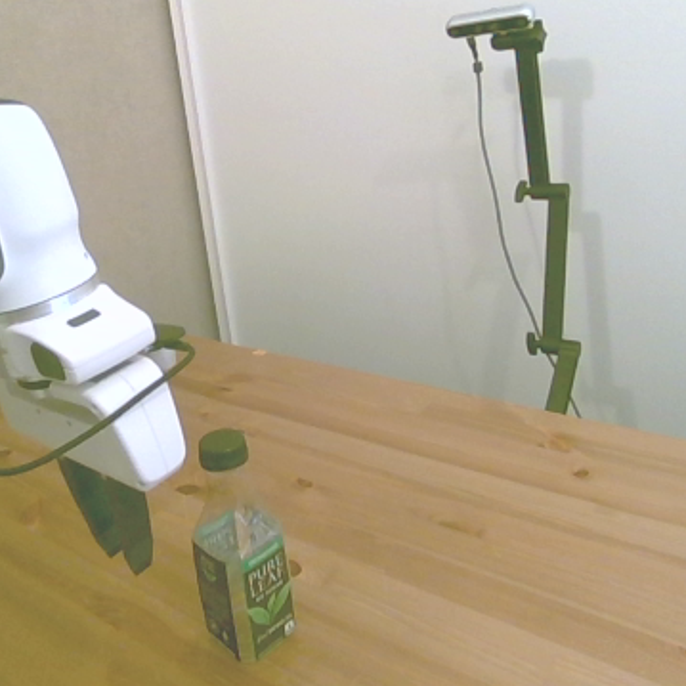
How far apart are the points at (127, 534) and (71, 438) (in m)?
0.079
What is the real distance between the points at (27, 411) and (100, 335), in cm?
14.3
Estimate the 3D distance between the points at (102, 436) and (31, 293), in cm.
10.2
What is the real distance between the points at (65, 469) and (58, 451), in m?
0.014
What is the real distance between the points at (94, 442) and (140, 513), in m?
0.076
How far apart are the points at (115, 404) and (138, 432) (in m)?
0.023
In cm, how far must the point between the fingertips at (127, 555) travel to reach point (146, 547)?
3.6
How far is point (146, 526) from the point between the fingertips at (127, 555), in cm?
4.8
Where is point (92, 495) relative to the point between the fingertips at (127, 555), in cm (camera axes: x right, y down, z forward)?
-2.7, -4.4, 0.4
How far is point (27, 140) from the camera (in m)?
0.469
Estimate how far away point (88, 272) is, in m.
0.502
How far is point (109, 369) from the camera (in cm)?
45.9
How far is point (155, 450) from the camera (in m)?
0.465
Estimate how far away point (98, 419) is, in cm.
48.4
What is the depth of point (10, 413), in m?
0.592
